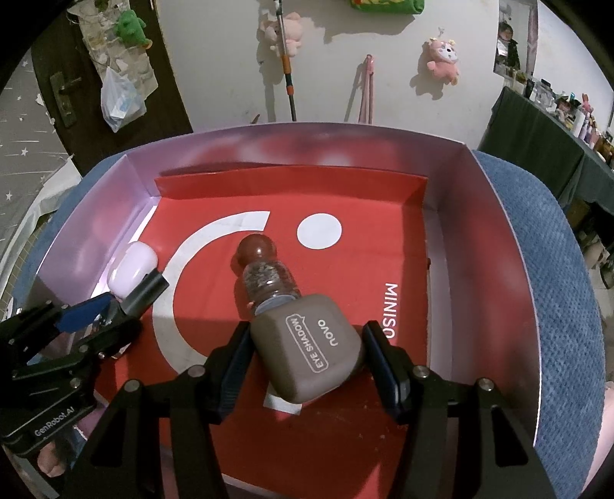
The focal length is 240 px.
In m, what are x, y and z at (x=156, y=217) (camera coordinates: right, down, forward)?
(-0.158, -0.051, 0.205)

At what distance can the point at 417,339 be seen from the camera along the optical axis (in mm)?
119

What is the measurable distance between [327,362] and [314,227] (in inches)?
4.04

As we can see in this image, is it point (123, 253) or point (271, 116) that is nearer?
point (123, 253)

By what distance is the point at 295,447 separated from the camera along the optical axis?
0.312 ft

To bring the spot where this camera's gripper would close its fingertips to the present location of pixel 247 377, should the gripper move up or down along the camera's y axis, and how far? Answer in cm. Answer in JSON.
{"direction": "down", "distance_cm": 2.7}

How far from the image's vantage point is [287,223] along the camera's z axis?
177mm

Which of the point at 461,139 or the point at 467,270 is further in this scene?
the point at 461,139

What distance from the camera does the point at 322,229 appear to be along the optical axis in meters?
0.169

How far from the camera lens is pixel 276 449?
9.5cm

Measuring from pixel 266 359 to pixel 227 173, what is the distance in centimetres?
15.4

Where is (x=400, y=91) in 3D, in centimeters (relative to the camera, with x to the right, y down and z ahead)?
(47.9, -90.0, 89.3)

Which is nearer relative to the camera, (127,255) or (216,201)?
(127,255)

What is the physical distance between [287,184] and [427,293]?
13.2 cm

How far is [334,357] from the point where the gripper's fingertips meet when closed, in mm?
32

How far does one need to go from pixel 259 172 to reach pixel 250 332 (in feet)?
0.417

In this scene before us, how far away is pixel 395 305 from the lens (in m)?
0.133

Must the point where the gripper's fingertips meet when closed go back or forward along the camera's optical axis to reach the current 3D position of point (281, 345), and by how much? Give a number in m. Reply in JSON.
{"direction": "back", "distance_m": 0.029}

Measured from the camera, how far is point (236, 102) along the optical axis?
41.63 inches

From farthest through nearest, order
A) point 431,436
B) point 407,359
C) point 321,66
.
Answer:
point 321,66
point 407,359
point 431,436

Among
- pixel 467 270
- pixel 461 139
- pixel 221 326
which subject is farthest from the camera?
pixel 461 139

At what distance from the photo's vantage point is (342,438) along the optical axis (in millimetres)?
95

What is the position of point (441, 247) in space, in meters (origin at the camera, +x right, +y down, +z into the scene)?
(0.095, -0.014, 0.147)

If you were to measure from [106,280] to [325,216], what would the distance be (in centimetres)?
22.0

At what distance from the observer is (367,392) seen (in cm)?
10.7

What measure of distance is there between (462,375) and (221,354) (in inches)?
4.70

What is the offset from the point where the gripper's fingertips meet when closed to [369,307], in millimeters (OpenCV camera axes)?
(35, -12, 5)
